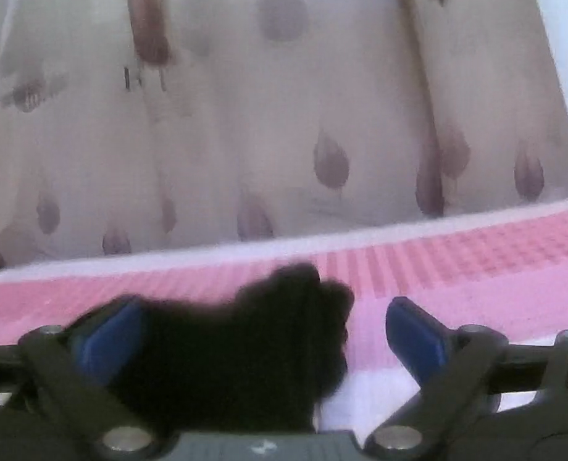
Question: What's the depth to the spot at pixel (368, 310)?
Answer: That's 0.461 meters.

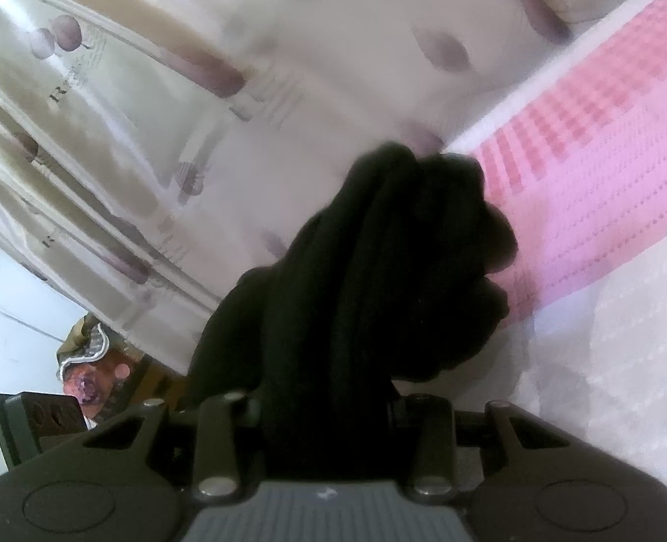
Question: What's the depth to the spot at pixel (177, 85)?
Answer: That's 0.564 meters.

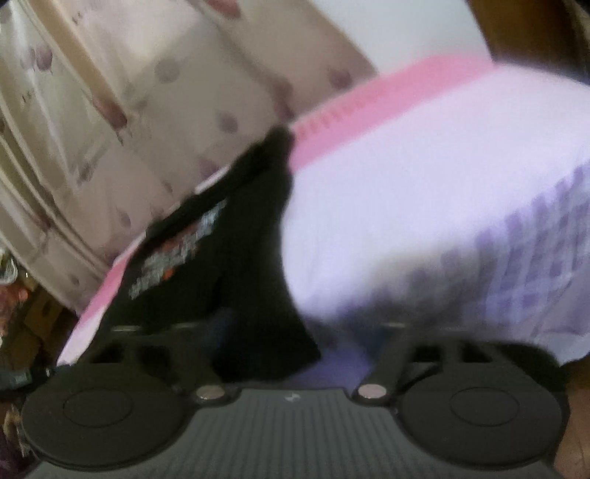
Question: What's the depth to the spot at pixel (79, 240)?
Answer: That's 0.812 meters.

